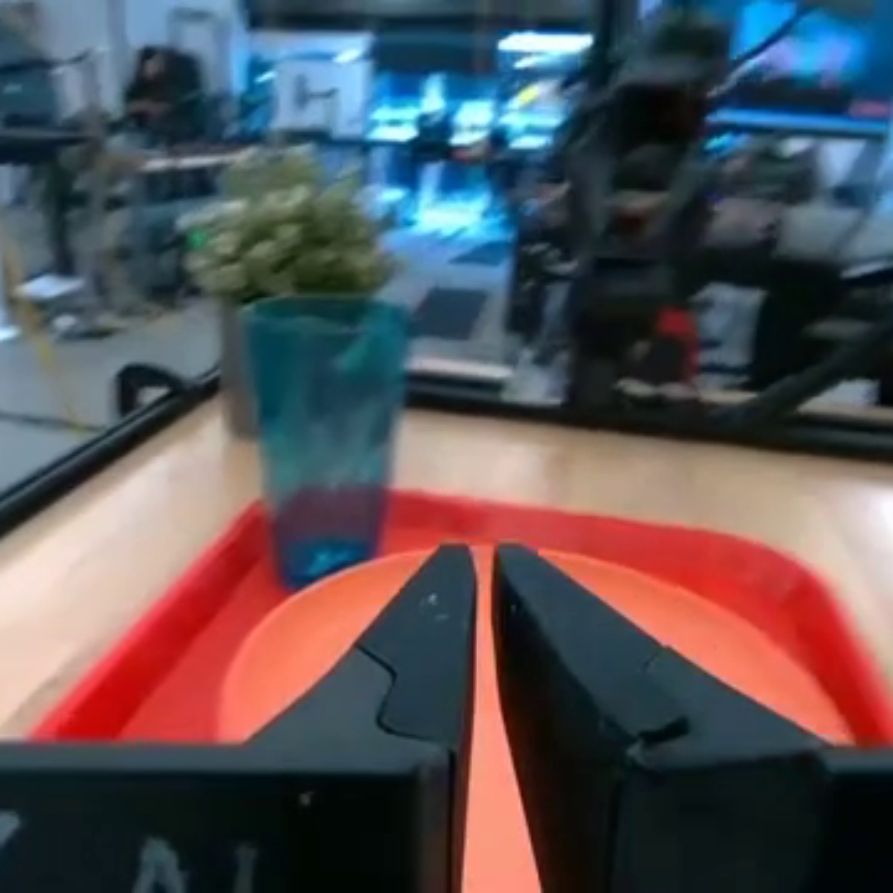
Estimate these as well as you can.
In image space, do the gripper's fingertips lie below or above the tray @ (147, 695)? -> In the photo, the gripper's fingertips are above the tray @ (147, 695).
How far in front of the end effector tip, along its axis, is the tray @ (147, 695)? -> Around 21.8 cm to go.
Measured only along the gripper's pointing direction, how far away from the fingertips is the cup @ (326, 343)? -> 29.8 cm.
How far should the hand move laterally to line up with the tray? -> It comes to 13.2 cm to the left.
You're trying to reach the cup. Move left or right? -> Left!
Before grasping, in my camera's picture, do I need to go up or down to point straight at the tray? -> Move down in the image.
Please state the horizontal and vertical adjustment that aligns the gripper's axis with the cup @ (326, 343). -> The gripper should go 5.1 cm to the left and 2.9 cm down.
